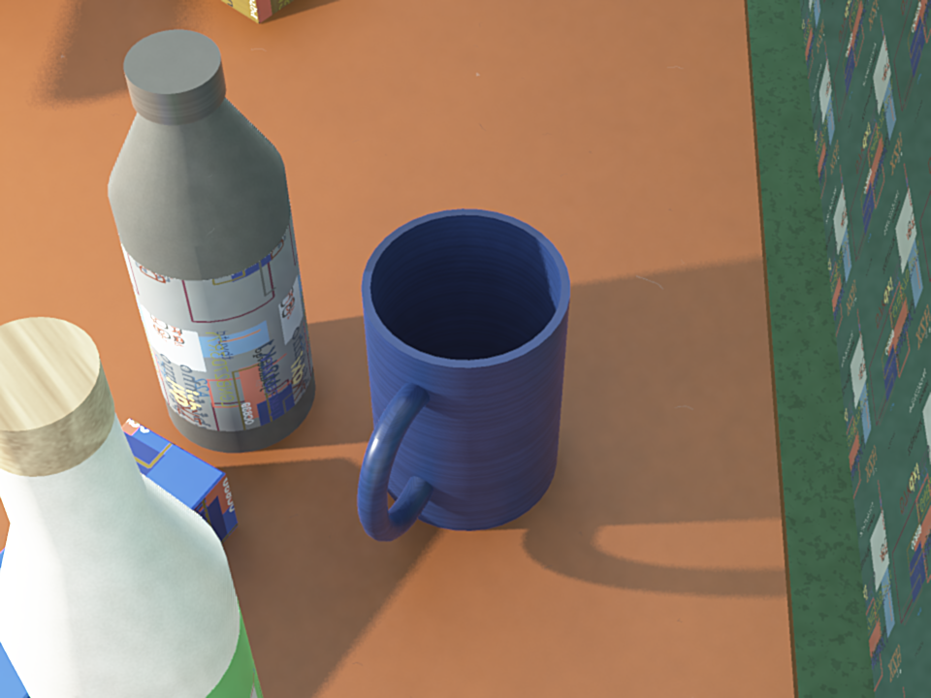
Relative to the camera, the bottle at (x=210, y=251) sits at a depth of 19.1 inches.
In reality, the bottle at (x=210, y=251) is 2.3 inches wide.
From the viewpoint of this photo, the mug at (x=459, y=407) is 19.3 inches away.
